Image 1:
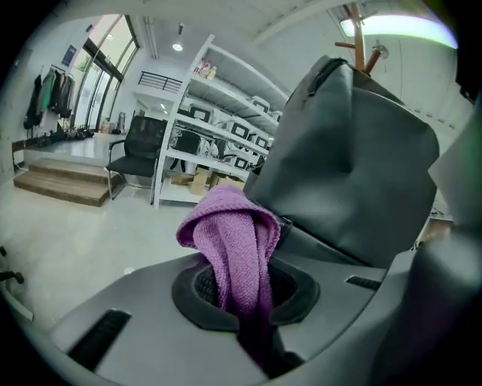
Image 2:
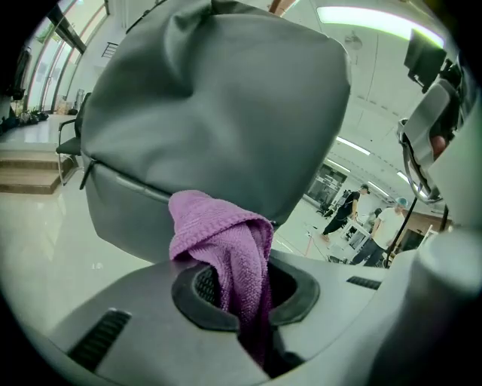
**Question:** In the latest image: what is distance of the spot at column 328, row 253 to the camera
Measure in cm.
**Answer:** 178 centimeters

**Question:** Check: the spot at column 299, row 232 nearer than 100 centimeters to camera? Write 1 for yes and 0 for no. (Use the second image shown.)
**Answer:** 0

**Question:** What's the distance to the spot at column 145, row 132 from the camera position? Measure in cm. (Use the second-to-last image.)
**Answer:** 109 centimeters

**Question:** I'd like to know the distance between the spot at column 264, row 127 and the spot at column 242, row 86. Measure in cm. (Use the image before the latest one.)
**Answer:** 74 centimeters

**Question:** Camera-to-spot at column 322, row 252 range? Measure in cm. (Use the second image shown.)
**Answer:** 176 centimeters

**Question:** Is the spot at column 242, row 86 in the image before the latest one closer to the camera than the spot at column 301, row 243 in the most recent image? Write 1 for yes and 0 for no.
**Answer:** 1

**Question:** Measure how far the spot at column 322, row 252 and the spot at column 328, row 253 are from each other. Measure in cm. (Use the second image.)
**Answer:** 19 centimeters

